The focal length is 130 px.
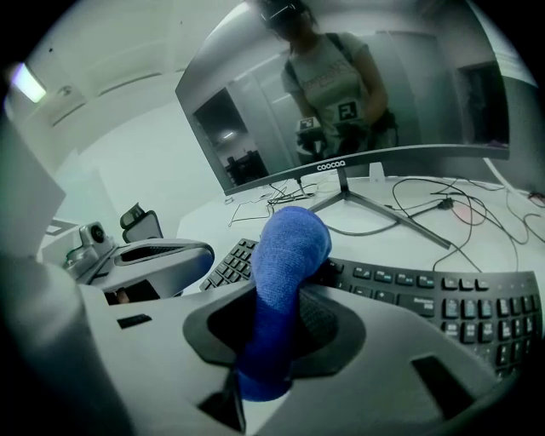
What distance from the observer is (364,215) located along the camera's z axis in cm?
20.6

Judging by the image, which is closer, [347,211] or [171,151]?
[347,211]

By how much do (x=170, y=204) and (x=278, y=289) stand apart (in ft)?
7.278

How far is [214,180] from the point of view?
196.7 cm

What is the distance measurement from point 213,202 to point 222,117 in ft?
3.451

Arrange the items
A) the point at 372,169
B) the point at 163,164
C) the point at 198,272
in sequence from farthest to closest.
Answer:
the point at 163,164 > the point at 372,169 > the point at 198,272

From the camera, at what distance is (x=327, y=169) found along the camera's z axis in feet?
0.602

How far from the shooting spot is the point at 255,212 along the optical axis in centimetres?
46.1

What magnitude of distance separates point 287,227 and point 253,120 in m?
0.212

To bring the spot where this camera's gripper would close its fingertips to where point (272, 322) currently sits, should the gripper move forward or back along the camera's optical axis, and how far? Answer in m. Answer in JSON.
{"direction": "back", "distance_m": 0.033}

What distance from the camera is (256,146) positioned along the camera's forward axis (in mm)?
226

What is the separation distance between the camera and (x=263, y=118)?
0.612 feet

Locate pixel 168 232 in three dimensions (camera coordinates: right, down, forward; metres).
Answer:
(-1.628, 0.208, 1.626)

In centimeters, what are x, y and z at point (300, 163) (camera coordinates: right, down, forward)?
(4.2, -9.2, 20.5)

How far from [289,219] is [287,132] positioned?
0.525 ft

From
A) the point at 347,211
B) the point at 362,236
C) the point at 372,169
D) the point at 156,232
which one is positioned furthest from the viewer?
the point at 156,232

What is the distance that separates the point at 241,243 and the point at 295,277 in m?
0.174

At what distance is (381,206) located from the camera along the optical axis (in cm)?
18.0

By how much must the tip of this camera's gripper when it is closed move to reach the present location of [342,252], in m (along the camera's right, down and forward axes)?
(0.103, -0.005, 0.061)

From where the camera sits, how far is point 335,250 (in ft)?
0.573

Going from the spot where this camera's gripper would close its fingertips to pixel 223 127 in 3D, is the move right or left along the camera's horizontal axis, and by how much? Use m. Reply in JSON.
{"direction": "left", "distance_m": 0.104}

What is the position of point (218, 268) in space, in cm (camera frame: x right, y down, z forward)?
(-9.8, 8.7, 20.4)

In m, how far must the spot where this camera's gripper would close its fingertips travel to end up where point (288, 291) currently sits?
0.033

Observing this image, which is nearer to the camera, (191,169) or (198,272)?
(198,272)

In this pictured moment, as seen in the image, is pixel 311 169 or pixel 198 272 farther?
pixel 311 169

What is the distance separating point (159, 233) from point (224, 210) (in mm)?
927

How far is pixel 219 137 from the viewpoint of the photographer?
10.00 inches
